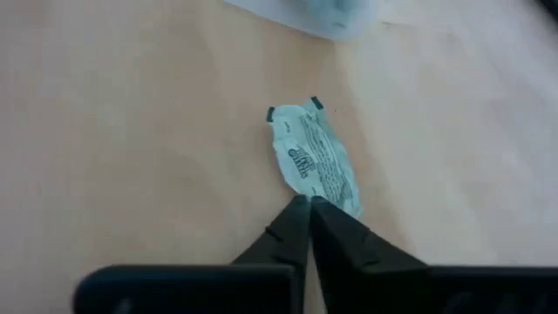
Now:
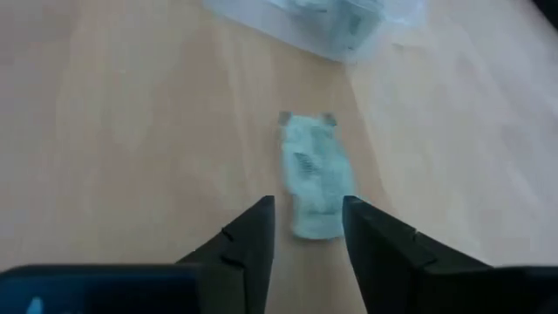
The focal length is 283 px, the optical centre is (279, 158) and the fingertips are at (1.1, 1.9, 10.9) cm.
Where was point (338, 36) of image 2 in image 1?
[328, 13]
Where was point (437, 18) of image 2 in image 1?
out of view
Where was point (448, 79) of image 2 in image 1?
[438, 58]
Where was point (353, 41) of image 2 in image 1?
[343, 18]
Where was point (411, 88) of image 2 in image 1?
[401, 67]
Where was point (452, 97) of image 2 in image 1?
[442, 75]
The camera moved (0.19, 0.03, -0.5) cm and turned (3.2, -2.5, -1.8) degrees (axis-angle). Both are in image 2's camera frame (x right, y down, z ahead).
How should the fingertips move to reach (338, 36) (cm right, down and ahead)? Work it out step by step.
Same point in image 1: (328, 13)
Lens distortion: small
Without the rotation = (328, 13) rotated by (-3.2, 2.5, 1.8) degrees = (344, 33)
Shift in x = 344 - 338 = 6 px, too small to triangulate
Depth by eye ≈ 16.6 cm
Right of the camera = (x - centre x) × depth / focal length = (338 - 279) × 16.6 / 283 = 3.5 cm
Down from the camera = (y - centre y) × depth / focal length = (36 - 158) × 16.6 / 283 = -7.2 cm
Offset = (right, down, depth) - fingertips = (3.5, -7.2, 16.6) - (1.1, 1.9, 10.9) = (2.4, -9.1, 5.7) cm
Between the fingers? no
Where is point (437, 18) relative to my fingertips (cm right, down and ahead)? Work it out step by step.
Same point in image 1: out of view, so can't triangulate
Depth by eye ≈ 24.4 cm
Right of the camera ≈ 13.7 cm
Down from the camera ≈ -12.2 cm
Offset = (right, down, depth) - fingertips = (13.7, -12.2, 24.4) - (1.1, 1.9, 10.9) = (12.6, -14.1, 13.5) cm
Between the fingers? no
